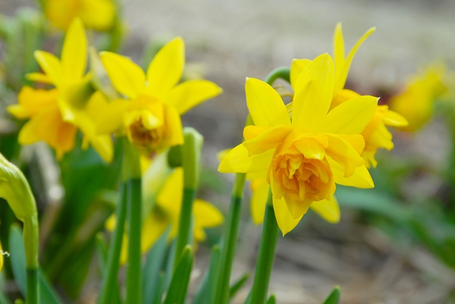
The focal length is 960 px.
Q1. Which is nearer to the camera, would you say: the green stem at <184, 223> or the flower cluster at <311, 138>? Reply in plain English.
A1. Of the green stem at <184, 223> and the flower cluster at <311, 138>, the one in front from the camera's view is the flower cluster.

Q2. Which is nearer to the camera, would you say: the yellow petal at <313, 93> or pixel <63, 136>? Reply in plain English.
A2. Of the yellow petal at <313, 93> and pixel <63, 136>, the one in front from the camera's view is the yellow petal at <313, 93>.

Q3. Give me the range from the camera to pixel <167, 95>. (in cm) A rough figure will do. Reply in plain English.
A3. The camera is separated from pixel <167, 95> by 41 centimeters.

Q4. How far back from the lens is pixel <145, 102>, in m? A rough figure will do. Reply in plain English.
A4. Pixel <145, 102> lies at roughly 0.40 meters from the camera.

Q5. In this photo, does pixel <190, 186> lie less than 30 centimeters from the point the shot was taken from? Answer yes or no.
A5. No

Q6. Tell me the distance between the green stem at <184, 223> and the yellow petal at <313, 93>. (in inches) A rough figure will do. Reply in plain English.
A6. The vector from the green stem at <184, 223> to the yellow petal at <313, 93> has a length of 4 inches.

